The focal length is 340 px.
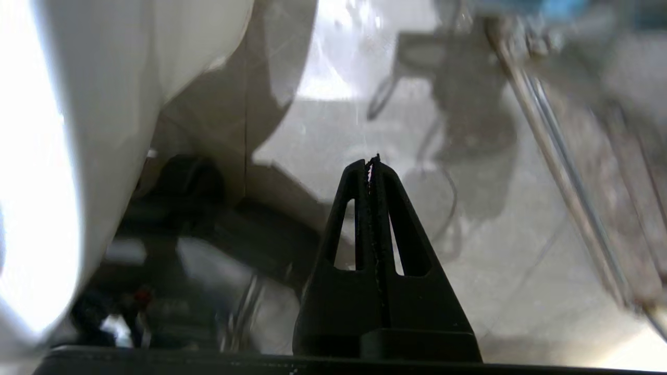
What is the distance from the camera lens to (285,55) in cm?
49.4

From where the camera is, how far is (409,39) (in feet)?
1.526

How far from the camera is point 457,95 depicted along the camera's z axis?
48.4 centimetres

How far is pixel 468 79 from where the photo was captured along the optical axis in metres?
0.473
